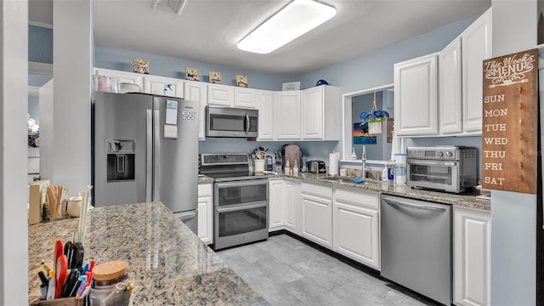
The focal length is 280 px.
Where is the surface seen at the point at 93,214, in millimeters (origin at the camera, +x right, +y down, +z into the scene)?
(-1017, 350, 1584)

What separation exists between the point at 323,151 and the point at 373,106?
1.00 meters

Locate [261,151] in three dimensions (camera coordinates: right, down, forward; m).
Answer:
(-0.17, -0.02, 4.34)

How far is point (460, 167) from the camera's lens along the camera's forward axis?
87.8 inches

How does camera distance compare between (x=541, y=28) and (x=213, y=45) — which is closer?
(x=541, y=28)

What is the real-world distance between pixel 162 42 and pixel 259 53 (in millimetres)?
1147

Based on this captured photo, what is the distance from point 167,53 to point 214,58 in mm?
596

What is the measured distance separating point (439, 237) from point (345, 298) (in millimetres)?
895

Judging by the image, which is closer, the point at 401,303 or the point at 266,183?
the point at 401,303

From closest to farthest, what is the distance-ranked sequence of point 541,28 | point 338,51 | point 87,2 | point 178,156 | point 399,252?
point 541,28 < point 87,2 < point 399,252 < point 178,156 < point 338,51

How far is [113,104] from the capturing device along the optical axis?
254cm

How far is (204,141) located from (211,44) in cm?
133

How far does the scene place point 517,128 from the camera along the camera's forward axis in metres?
1.49

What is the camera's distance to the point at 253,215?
3619 mm

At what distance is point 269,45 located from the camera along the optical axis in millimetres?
3064

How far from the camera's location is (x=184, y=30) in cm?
284

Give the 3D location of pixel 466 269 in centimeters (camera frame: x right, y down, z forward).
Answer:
(139, 84, 200)

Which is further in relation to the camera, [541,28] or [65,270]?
[541,28]

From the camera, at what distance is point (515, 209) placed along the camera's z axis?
1.54 m

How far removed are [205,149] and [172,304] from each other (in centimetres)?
336

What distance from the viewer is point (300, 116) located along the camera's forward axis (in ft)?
13.6

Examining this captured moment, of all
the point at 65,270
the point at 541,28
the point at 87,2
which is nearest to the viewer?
the point at 65,270

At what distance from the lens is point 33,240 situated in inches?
44.1
